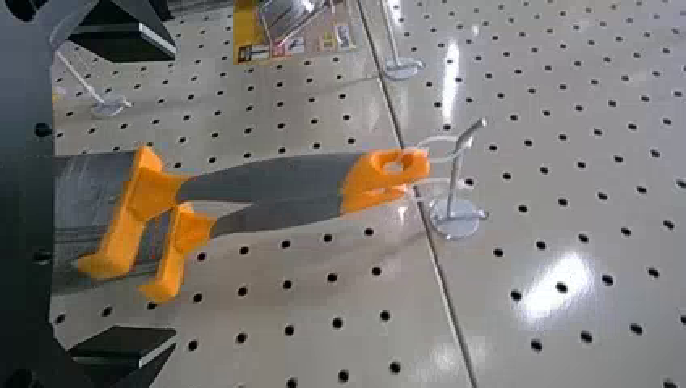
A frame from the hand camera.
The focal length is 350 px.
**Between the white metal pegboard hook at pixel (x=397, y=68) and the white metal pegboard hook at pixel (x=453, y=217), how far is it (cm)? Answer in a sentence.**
From the white metal pegboard hook at pixel (x=453, y=217) to the white metal pegboard hook at pixel (x=397, y=68) it is 17.2 cm.

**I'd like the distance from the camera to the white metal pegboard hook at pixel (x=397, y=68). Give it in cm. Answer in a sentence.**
In camera coordinates, the white metal pegboard hook at pixel (x=397, y=68) has a depth of 34.2 cm.

